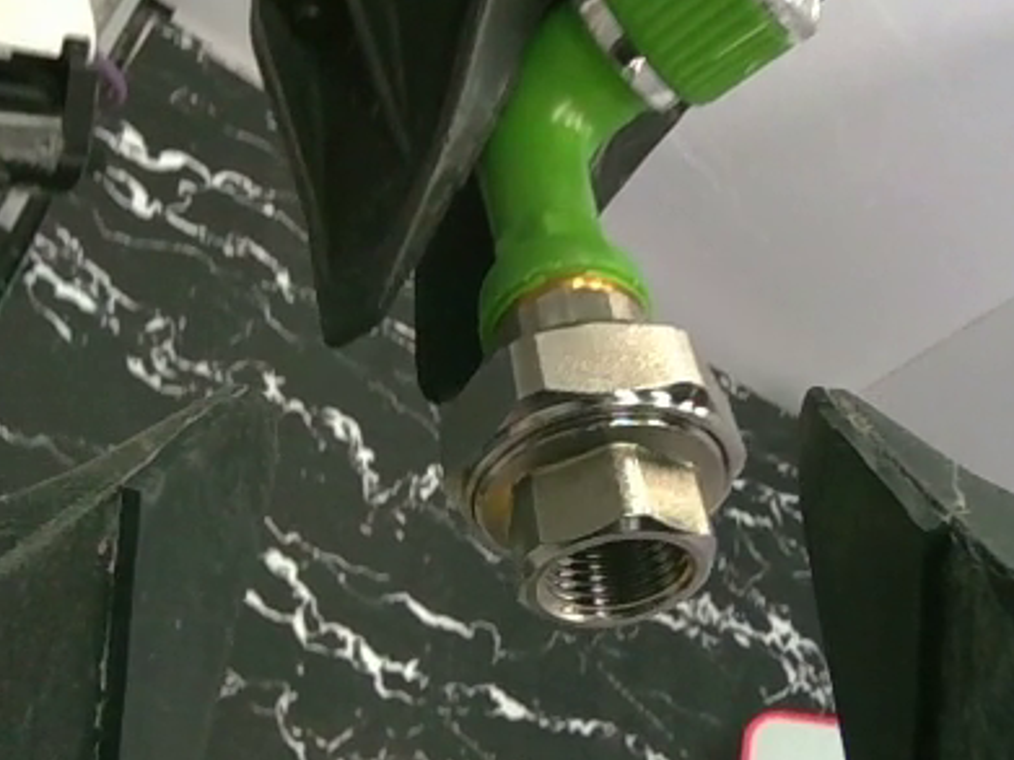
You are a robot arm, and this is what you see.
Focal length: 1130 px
Please check if the metal fitting @ (589, 434)'s width goes beyond 2 in.
no
distance from camera to the metal fitting @ (589, 434) in inches? Tell me briefly.
It's 5.7 in away.
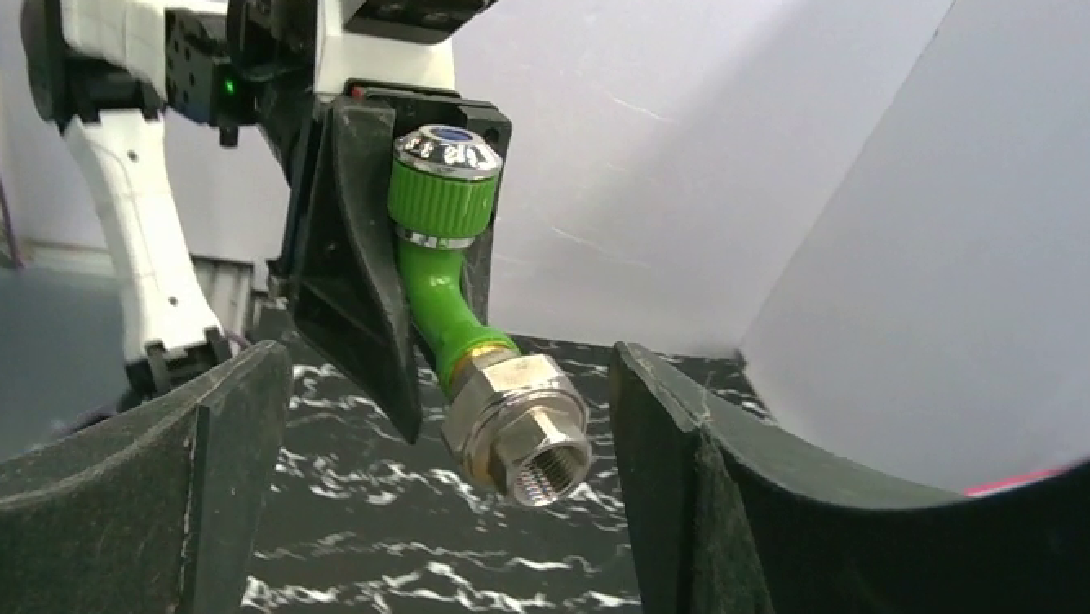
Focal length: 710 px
distance from camera to the metal fitting @ (518, 441) in inches? Tell me briefly.
It's 7.3 in away.
